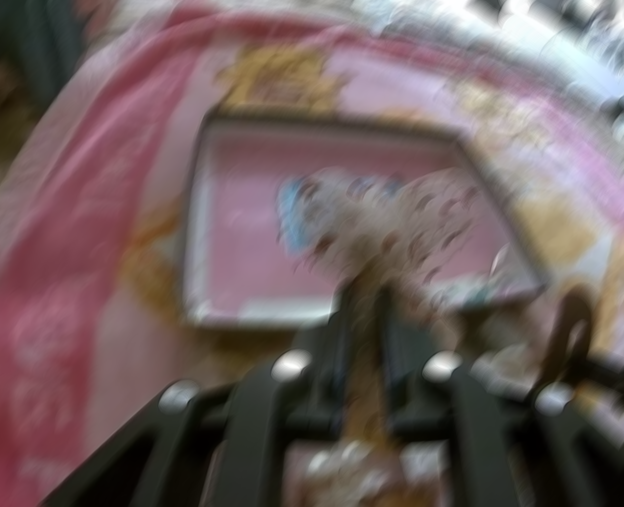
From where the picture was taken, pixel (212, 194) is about 31.5 centimeters away.
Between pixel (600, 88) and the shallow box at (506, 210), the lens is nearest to the shallow box at (506, 210).
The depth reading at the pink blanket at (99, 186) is 29.6 centimeters.
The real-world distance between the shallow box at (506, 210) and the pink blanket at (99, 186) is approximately 40.1 centimeters.
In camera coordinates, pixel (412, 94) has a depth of 51.1 centimeters.
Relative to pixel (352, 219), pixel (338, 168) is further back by 24.6 centimeters.
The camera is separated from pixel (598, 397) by 24.4 centimeters.
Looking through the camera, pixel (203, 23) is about 47.2 centimeters away.
